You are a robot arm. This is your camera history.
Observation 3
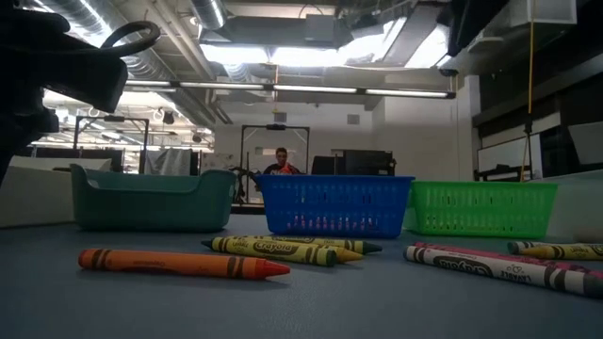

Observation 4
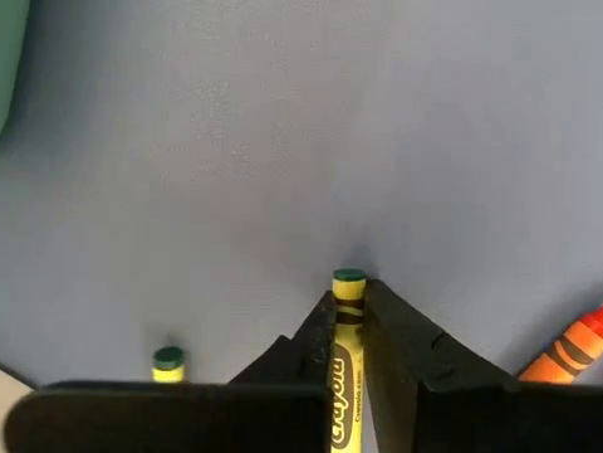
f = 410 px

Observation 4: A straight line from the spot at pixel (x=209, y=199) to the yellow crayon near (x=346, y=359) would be five centimetres long.
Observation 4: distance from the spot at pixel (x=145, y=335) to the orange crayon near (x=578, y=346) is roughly twelve centimetres
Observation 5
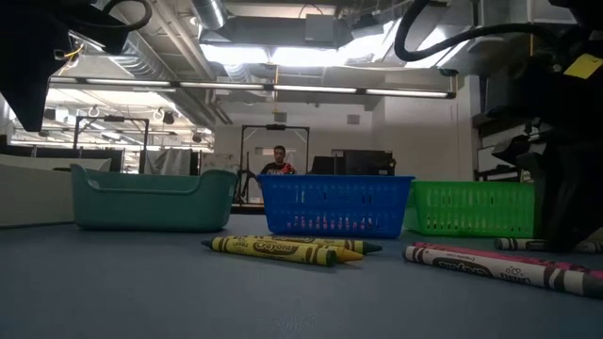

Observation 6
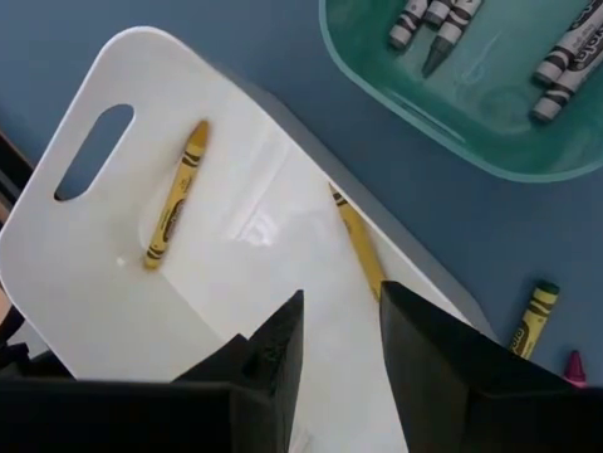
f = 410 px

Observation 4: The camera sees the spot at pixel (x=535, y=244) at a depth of ten centimetres.
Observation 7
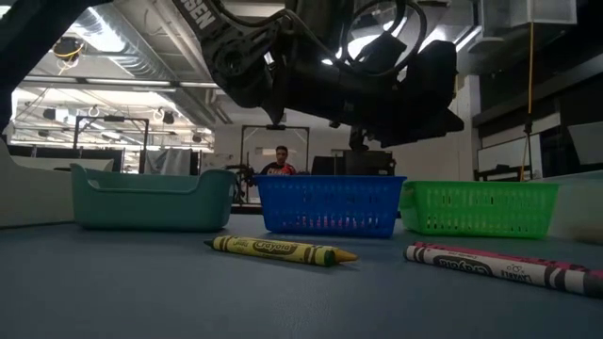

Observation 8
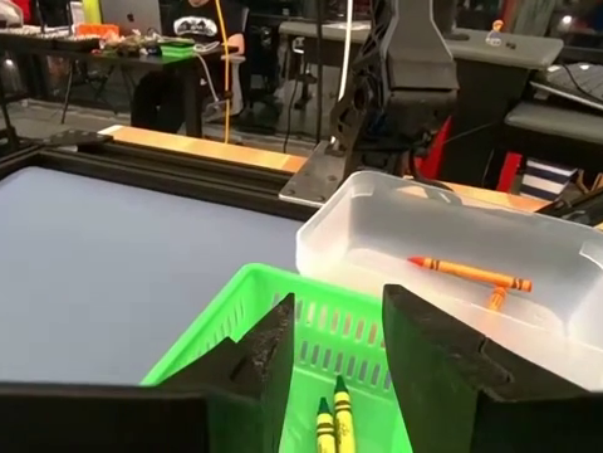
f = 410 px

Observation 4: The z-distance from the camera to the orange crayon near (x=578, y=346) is ten centimetres.
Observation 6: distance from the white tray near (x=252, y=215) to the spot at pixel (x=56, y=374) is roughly twelve centimetres
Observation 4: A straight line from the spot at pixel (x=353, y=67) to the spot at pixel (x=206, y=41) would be four centimetres long.
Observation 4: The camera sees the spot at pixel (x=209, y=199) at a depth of eleven centimetres.
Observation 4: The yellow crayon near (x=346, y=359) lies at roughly nine centimetres from the camera.
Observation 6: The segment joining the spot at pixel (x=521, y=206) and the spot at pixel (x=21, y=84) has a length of thirty centimetres.
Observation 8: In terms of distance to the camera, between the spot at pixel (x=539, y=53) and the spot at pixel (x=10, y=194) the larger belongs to the spot at pixel (x=539, y=53).
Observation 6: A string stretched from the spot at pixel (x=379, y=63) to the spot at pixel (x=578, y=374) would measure sixteen centimetres.
